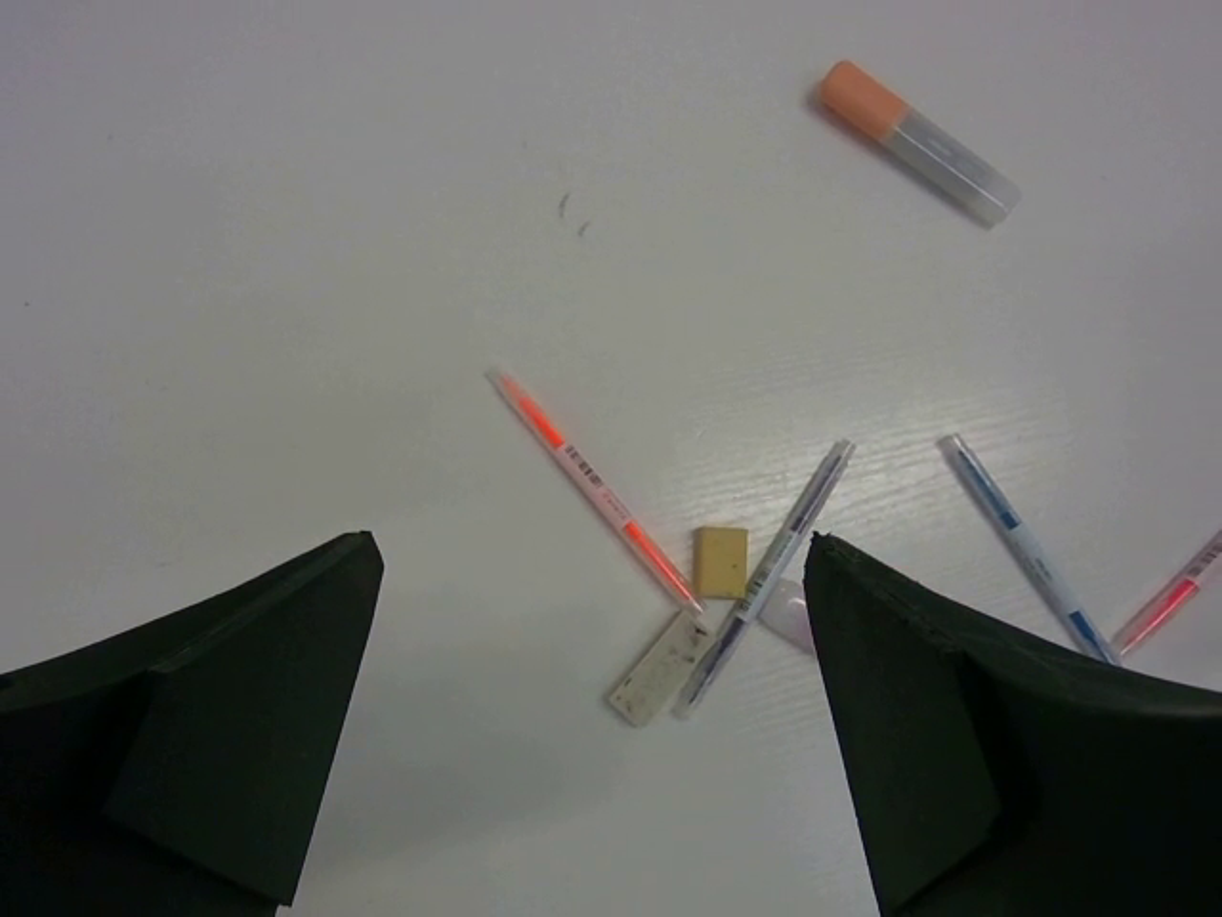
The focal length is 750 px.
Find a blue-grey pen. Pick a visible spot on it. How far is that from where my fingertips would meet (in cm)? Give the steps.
Where the fingertips would meet: pixel (584, 552), depth ≈ 14.9 cm
Blue-grey pen: pixel (799, 520), depth ≈ 36.0 cm
Forward = object depth − fingertip depth = 36.0 − 14.9 = 21.1 cm
Right of the fingertips ≈ 9.4 cm
Down from the fingertips ≈ 1.1 cm
Straight-line distance = √(forward² + right² + down²) = √(21.1² + 9.4² + 1.1²) = 23.1 cm
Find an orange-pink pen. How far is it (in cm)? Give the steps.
Pixel: (569, 459)
Edges: (496, 371), (703, 618)
Apparent span = √((703 − 496)² + (618 − 371)²) = 322 px
Actual span ≈ 15.5 cm
Distance from the camera = focal length × actual span ÷ apparent span = 750 × 15.5 ÷ 322 = 36.1 cm
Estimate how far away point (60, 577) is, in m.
0.343
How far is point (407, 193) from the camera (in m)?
0.379
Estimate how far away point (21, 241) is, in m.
0.366
